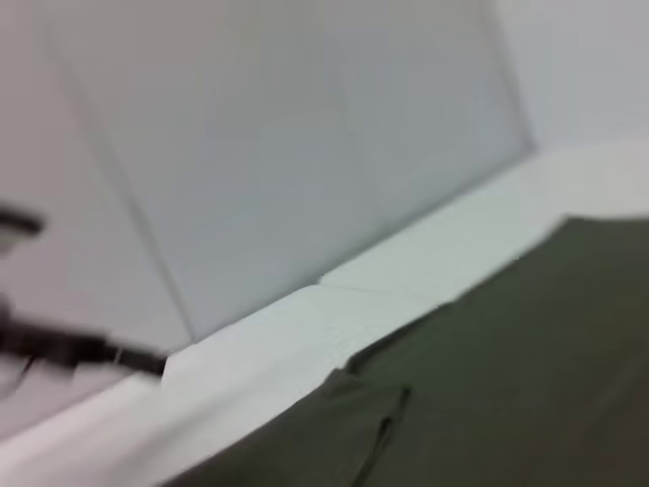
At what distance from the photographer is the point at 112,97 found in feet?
2.716

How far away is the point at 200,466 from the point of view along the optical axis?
53.6 centimetres

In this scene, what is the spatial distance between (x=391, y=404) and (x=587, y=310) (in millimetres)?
203

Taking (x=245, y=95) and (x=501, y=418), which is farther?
(x=245, y=95)

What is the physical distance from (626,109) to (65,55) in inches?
34.88

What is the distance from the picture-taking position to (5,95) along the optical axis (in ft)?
2.498

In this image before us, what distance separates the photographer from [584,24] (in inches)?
41.07

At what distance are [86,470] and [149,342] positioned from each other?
25.8 cm

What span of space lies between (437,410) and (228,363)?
1.124 feet

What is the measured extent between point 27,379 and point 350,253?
0.511 meters

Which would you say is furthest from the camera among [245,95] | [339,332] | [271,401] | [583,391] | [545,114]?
[545,114]

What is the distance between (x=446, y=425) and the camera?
0.473m

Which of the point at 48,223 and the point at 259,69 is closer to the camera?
the point at 48,223

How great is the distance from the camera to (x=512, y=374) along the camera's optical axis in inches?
20.05

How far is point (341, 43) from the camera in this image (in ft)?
3.348

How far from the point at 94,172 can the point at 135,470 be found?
40.7cm

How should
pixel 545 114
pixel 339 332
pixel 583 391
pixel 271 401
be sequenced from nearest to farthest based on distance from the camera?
pixel 583 391 < pixel 271 401 < pixel 339 332 < pixel 545 114

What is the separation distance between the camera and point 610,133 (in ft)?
3.624

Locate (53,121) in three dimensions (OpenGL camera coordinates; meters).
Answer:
(-0.354, 0.158, -0.791)

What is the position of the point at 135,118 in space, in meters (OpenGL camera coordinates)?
(-0.267, 0.174, -0.845)

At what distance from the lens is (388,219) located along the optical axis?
1.081 metres

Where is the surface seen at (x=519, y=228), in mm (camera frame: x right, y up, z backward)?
(263, 23, -859)

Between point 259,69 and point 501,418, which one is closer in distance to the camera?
point 501,418
